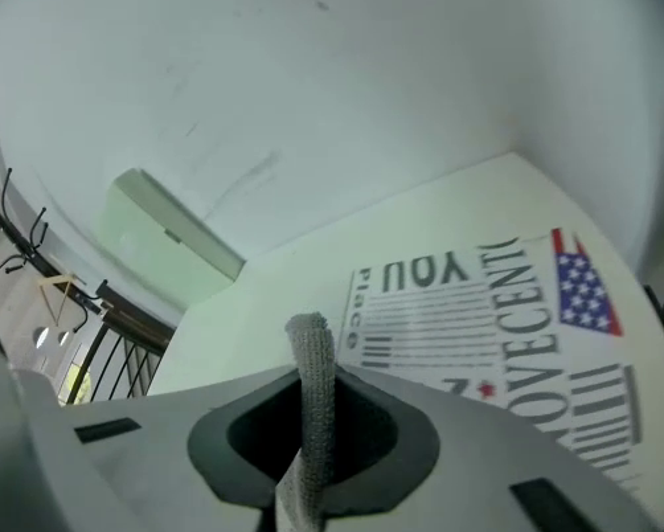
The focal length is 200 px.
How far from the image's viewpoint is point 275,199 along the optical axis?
1.009 ft

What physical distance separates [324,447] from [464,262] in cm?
13.4

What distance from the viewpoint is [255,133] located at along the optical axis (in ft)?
0.765

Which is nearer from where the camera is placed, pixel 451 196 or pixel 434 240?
pixel 434 240

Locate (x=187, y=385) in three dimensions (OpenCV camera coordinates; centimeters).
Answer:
(-25.2, 21.2, 27.0)

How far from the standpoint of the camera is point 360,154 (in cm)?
23.9

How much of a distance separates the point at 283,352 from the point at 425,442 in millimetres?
187

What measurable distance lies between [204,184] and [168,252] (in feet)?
0.566

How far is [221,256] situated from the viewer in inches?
15.63

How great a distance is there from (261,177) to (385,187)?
185 millimetres

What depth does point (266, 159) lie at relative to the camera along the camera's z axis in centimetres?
26.1

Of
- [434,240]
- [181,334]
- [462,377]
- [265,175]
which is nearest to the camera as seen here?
[462,377]

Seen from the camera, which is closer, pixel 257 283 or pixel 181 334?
pixel 257 283

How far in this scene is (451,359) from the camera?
9.1cm

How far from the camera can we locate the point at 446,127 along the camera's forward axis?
0.194 m

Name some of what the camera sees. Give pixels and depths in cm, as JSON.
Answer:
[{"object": "grey cloth", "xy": [311, 347], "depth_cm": 8.8}]

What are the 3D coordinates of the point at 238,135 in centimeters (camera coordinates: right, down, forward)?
(-12.8, -18.5, 23.7)

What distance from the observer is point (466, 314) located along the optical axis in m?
0.101
